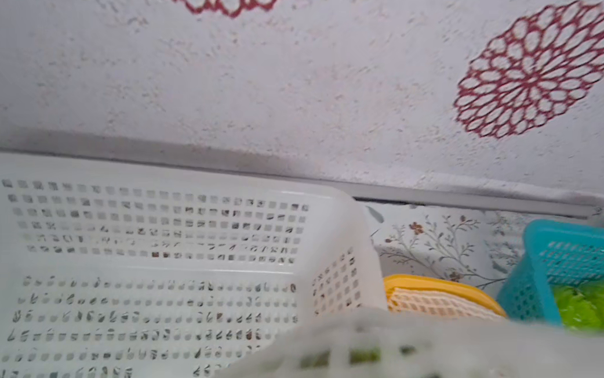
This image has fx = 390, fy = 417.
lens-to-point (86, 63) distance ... 393 mm
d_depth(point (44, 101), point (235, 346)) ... 63 mm
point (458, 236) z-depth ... 488 mm
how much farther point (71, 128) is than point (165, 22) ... 80 mm
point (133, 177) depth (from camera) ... 326 mm
